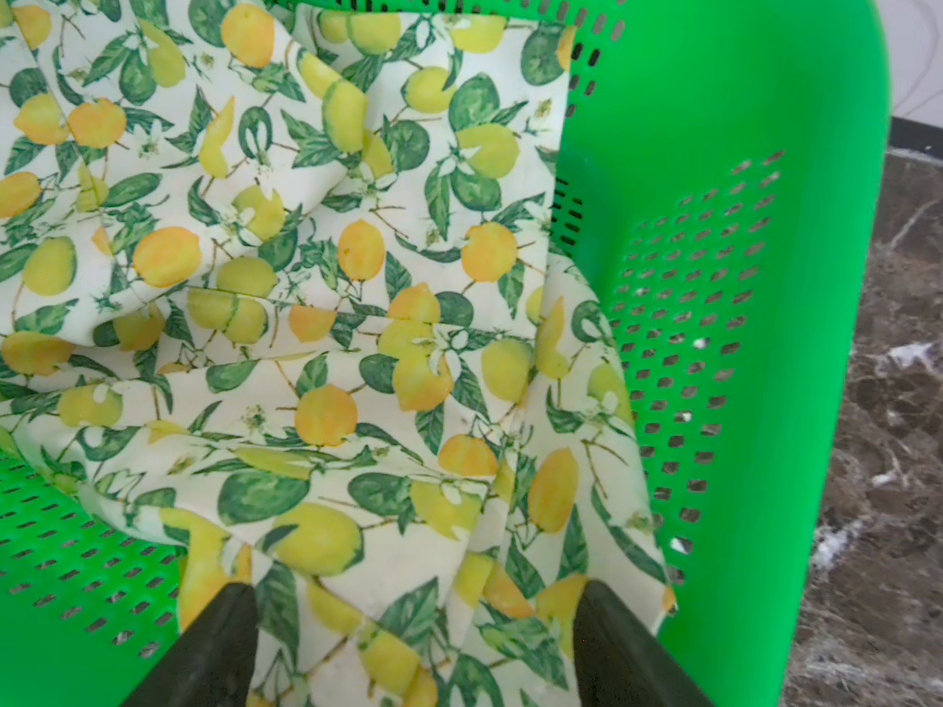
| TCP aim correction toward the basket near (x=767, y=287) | Right 94 mm; up 44 mm. |
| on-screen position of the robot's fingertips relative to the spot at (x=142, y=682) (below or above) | Above. |
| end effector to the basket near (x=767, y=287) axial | 56 mm. |
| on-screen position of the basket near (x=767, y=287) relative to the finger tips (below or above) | Above. |
